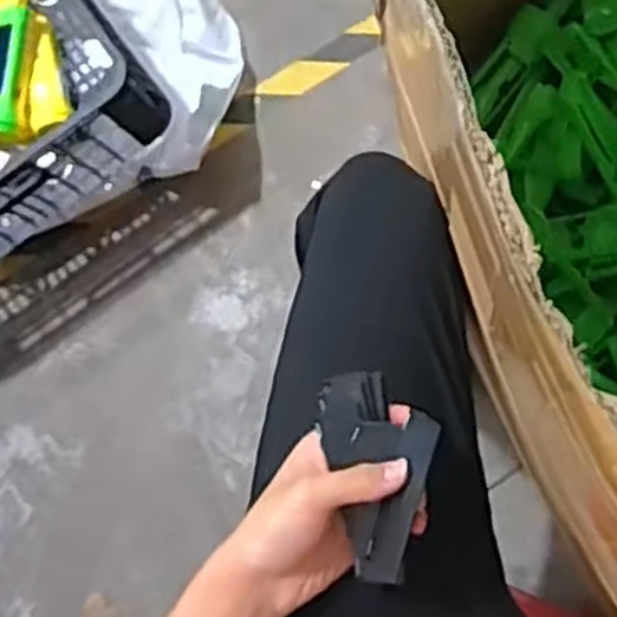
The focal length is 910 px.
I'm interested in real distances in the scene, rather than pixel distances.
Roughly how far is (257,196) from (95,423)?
0.352 metres

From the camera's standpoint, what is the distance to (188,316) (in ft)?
4.091

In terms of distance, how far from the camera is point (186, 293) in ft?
4.109

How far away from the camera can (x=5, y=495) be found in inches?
49.30

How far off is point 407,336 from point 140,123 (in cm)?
57.6

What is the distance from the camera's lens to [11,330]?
1293 millimetres

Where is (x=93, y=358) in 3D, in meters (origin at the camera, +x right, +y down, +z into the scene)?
(-0.271, 0.058, 1.263)

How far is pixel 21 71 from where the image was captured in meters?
1.156

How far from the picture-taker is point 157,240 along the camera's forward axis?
1280mm

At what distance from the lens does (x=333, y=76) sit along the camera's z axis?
1279 mm

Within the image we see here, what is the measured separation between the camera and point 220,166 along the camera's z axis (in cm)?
128.1

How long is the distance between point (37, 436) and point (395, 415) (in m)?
0.780

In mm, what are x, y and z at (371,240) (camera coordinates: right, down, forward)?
(46, -50, 665)

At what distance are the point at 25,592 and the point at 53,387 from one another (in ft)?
0.795

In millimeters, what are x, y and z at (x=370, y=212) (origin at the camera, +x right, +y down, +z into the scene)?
(46, -72, 676)

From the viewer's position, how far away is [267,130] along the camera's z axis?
1271 millimetres

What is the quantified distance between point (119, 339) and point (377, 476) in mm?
763

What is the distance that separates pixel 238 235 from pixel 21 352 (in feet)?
1.030
